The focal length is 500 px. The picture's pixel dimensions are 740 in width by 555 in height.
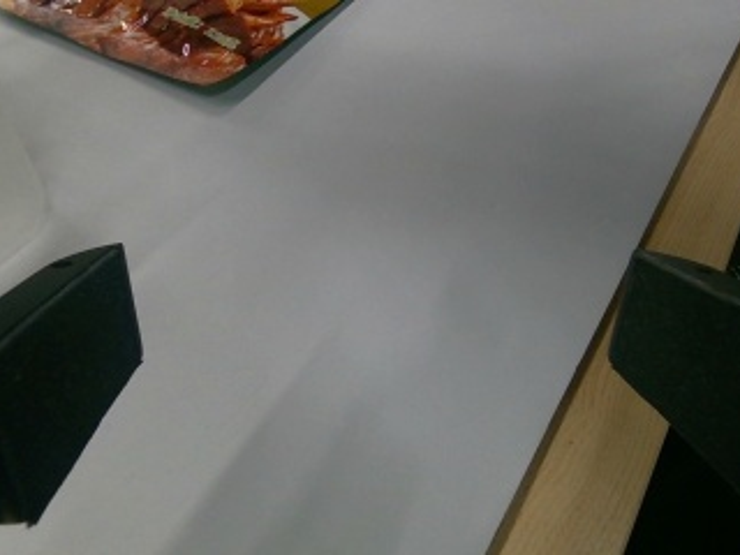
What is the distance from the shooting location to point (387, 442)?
0.14 metres

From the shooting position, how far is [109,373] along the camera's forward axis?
81mm

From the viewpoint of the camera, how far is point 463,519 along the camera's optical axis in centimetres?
13.2

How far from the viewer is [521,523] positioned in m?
0.14

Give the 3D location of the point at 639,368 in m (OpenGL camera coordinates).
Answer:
(0.048, -0.016, -0.092)

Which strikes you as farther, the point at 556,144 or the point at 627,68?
the point at 627,68

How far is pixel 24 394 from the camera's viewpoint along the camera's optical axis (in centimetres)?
6.2

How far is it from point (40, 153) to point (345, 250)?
0.13 m

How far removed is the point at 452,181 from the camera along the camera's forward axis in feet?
0.67

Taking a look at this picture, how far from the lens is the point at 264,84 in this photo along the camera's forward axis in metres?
0.23

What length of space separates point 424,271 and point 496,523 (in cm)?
8.1

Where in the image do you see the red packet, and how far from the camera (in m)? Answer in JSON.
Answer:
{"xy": [174, 28], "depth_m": 0.233}

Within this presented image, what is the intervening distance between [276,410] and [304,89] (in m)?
0.15

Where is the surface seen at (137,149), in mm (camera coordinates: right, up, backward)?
(-96, 53, -200)

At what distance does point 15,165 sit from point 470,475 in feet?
0.58

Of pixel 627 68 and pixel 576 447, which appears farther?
pixel 627 68

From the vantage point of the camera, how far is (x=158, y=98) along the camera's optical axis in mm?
219
